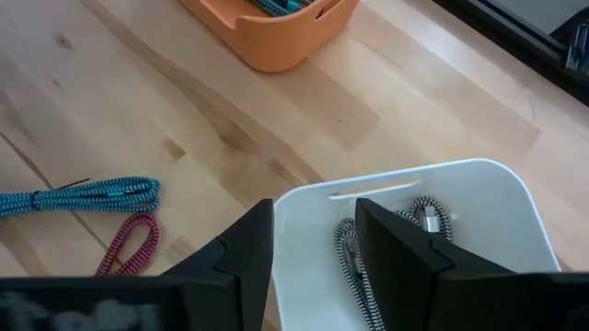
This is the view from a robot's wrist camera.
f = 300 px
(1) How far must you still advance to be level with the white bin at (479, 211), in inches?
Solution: 2.5 inches
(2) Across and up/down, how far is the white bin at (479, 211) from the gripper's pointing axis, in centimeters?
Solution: right 10.3 centimeters / down 3.6 centimeters
